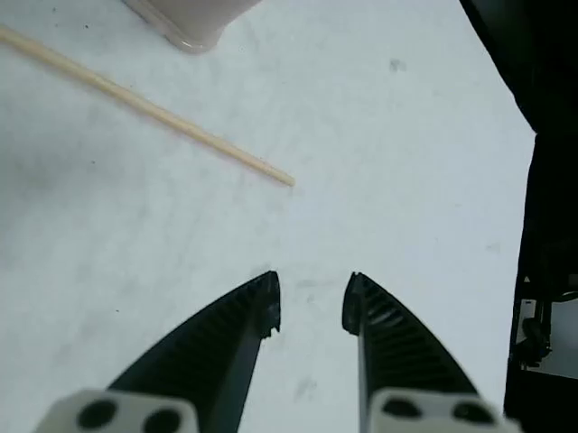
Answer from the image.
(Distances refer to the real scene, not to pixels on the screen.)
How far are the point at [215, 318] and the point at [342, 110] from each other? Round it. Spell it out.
twenty-two centimetres
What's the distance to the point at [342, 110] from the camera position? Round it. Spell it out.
twenty-nine centimetres
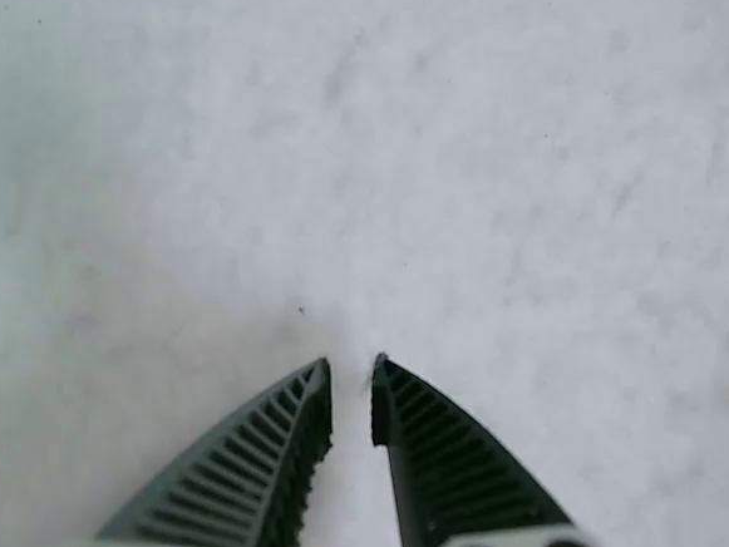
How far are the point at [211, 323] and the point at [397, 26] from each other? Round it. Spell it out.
ten centimetres
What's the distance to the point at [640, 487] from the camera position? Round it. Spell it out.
thirteen centimetres
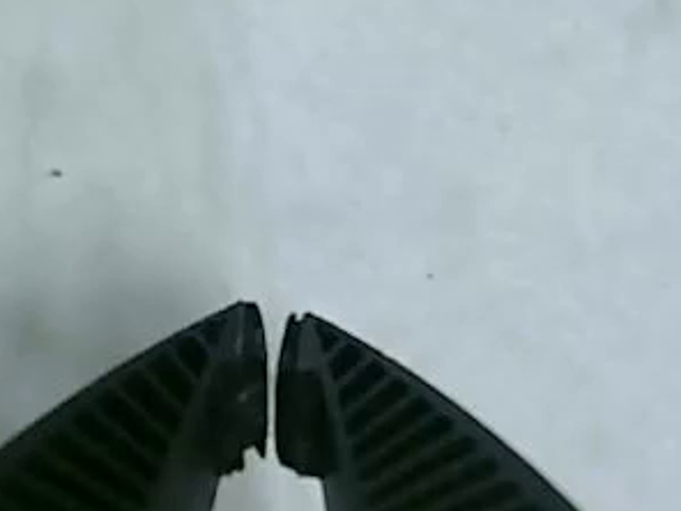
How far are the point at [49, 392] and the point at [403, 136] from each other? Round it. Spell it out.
six centimetres
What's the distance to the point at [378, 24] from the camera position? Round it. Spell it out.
fifteen centimetres
